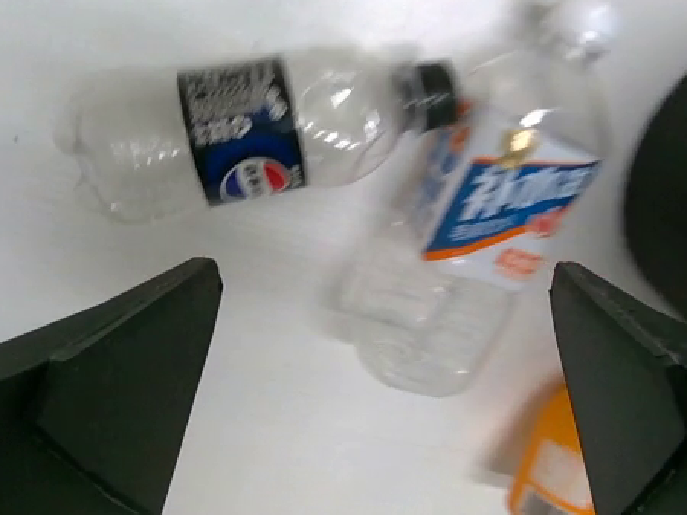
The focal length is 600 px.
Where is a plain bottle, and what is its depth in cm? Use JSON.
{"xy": [165, 142], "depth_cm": 22.0}
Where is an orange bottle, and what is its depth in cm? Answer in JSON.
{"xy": [548, 502], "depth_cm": 35.9}
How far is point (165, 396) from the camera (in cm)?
11.8
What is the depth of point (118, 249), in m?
0.29
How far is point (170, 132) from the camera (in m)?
0.22
